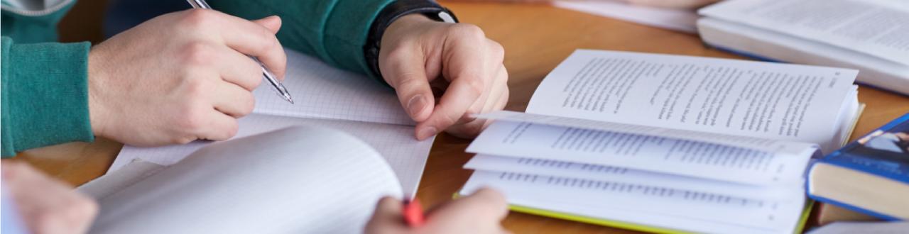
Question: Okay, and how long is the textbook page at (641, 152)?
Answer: 220 millimetres

